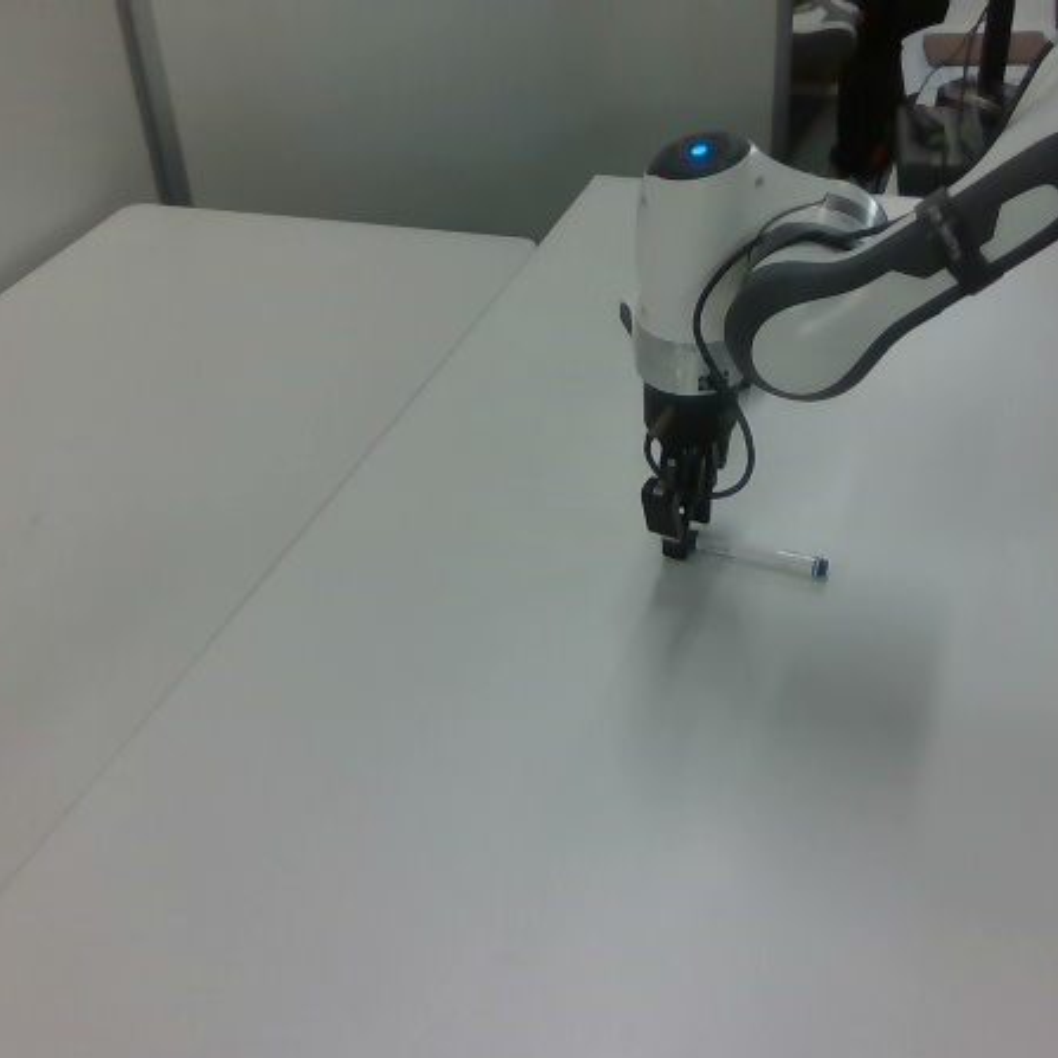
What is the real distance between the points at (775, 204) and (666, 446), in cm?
21.6
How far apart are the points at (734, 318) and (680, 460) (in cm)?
19.7
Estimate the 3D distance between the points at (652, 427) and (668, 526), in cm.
8.6
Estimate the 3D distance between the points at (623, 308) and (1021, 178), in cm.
35.5
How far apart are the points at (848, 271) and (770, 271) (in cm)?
5.6
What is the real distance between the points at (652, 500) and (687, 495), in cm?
4.8
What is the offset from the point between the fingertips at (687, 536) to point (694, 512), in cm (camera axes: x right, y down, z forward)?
0.8, -2.1, 1.1
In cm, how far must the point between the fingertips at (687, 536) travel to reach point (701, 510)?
2.7
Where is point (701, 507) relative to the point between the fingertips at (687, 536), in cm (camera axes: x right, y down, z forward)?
1.3, -2.4, 0.4
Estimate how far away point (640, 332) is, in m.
1.072
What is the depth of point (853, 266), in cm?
90.5
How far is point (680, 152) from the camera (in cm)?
99.0
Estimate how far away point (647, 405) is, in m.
1.123
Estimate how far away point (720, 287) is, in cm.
101.5
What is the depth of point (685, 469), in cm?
113.4
